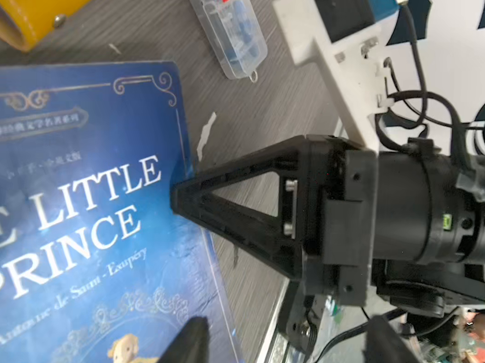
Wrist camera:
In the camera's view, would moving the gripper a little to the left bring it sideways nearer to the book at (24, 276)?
Yes
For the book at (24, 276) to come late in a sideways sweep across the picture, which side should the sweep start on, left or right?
Right
